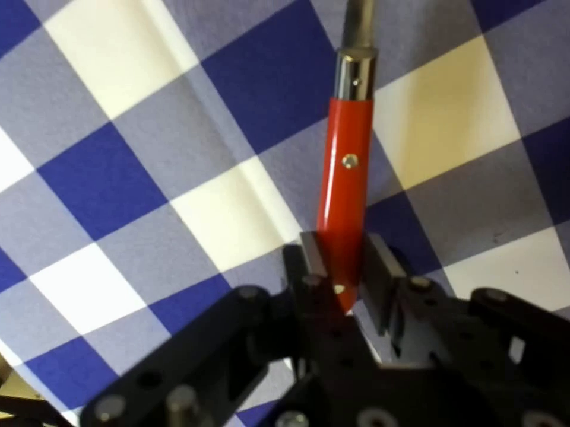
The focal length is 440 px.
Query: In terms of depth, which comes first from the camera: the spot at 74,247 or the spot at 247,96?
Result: The spot at 247,96.
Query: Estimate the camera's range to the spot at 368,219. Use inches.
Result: 7.4in.
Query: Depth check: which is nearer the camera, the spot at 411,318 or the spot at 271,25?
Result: The spot at 411,318.
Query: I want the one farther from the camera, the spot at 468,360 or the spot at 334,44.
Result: The spot at 334,44.
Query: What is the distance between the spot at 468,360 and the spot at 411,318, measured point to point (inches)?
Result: 0.9in.
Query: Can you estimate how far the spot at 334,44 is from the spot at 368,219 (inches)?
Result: 2.8in.
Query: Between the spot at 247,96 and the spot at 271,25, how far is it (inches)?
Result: 1.1in.
